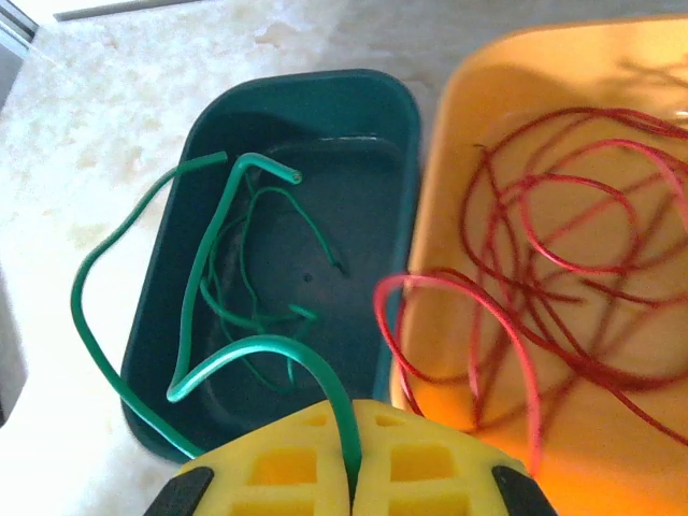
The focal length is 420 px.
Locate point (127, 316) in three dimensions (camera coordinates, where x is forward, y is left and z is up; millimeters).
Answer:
(349, 180, -45)

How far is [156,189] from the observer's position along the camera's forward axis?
0.375 m

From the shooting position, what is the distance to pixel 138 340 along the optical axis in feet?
0.843

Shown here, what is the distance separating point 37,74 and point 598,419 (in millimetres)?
657

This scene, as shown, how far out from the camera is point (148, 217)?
37.4cm

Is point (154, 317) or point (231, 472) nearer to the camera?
point (231, 472)

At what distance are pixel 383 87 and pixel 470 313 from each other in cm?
14.7

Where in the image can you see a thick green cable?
[269, 342]

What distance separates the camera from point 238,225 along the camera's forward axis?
0.332 meters

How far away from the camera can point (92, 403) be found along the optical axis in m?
0.335

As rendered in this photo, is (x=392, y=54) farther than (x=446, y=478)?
Yes

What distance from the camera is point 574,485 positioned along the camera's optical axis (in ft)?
0.707

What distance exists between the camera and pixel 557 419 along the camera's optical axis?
0.227 metres

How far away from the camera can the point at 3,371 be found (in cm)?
37.7

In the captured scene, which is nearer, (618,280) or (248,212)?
(618,280)

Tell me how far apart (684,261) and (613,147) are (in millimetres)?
79

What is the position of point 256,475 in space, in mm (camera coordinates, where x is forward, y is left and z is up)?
(68, 14, -35)

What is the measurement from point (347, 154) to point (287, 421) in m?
0.265
